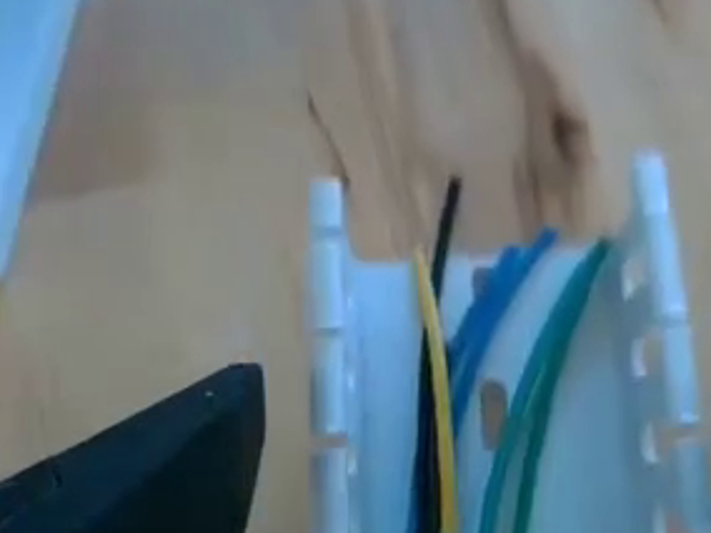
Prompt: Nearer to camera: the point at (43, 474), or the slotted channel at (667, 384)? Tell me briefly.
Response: Should be the point at (43, 474).

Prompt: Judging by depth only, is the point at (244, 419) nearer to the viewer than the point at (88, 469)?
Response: No.

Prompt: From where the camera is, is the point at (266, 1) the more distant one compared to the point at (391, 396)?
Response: Yes.

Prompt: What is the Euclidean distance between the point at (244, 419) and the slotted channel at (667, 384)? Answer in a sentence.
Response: I get 3.5 inches.

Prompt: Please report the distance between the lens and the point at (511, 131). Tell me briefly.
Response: Maybe 6.5 inches.

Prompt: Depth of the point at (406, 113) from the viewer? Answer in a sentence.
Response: I'd say 6.6 inches.

